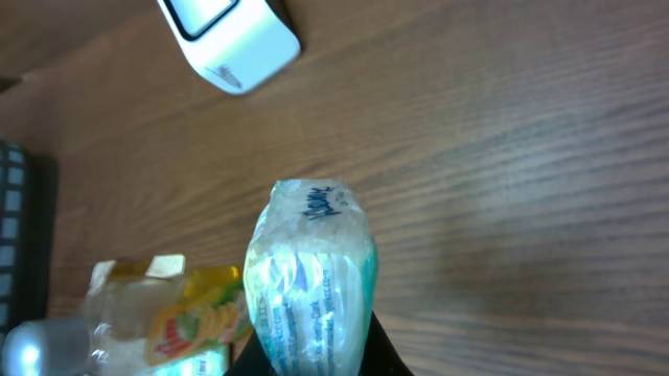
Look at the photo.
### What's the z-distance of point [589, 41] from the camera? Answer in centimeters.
Point [589, 41] sits about 20.4 centimetres away.

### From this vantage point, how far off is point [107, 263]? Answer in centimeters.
40.8 centimetres from the camera.

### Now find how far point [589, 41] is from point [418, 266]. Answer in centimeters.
It's about 17.6 centimetres.

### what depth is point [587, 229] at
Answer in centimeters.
It's about 19.3 centimetres away.

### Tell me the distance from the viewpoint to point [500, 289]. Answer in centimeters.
Approximately 21.0 centimetres.

